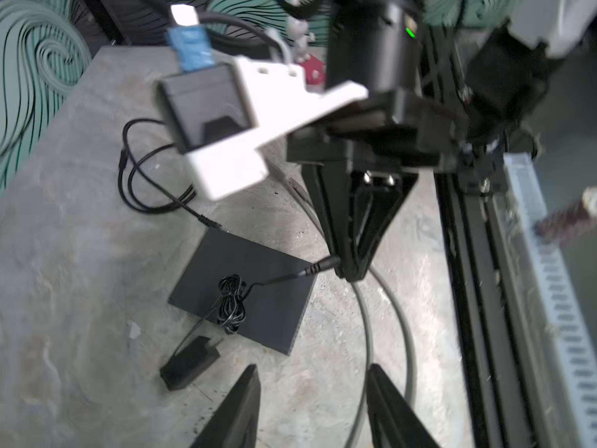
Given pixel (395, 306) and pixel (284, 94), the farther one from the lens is pixel (395, 306).
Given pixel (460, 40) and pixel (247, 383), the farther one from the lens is pixel (460, 40).
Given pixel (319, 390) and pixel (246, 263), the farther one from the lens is pixel (246, 263).
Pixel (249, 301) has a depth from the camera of 30.2 cm.
